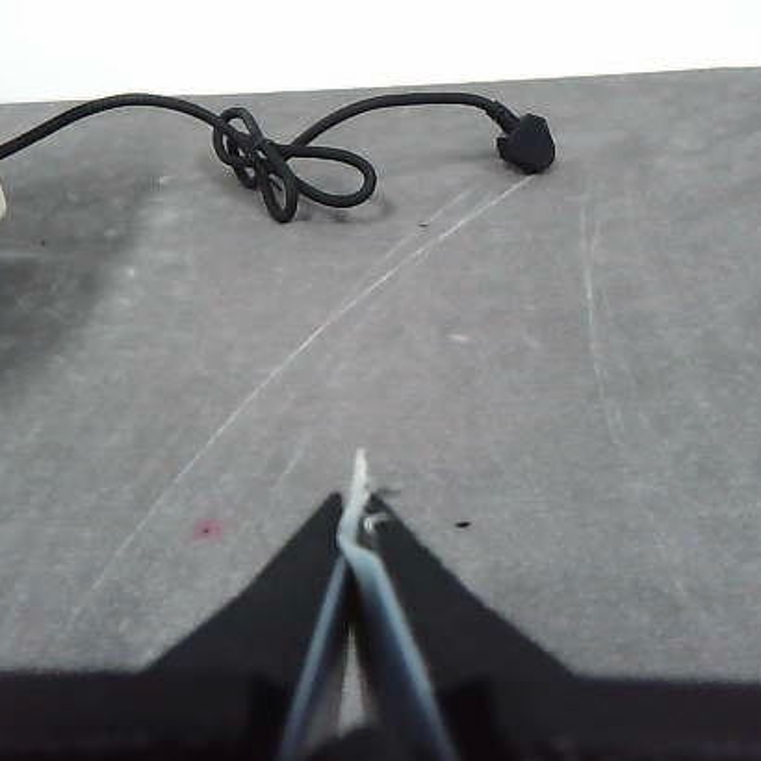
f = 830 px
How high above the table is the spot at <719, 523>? 0.0 cm
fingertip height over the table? 11.9 cm
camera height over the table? 21.5 cm
